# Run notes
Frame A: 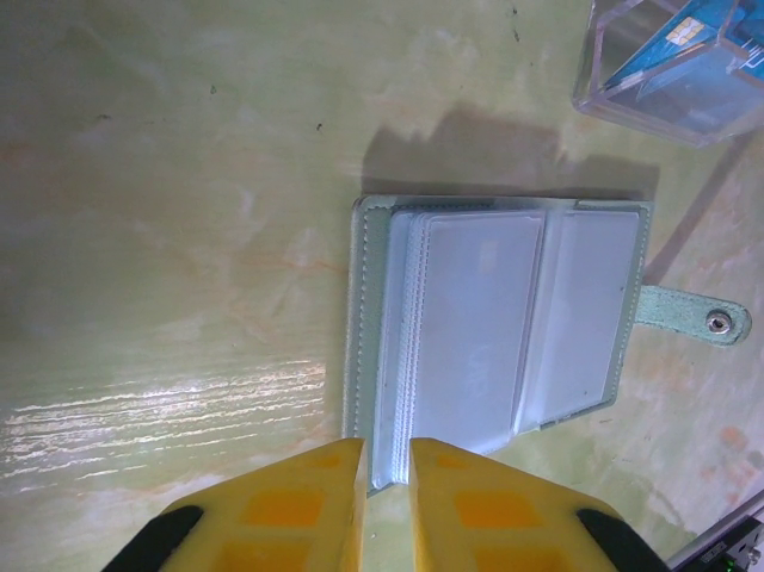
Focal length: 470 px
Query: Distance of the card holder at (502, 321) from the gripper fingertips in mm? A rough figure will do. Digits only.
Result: 89
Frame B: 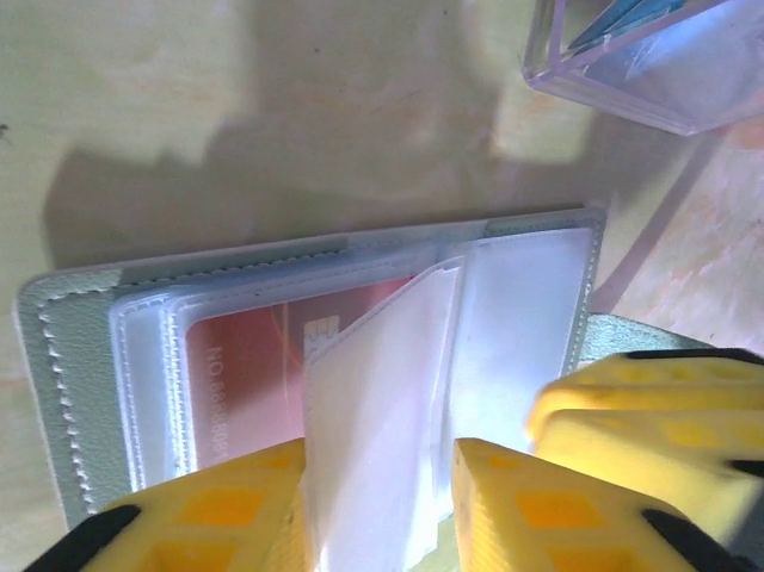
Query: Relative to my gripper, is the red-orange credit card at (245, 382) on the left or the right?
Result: left
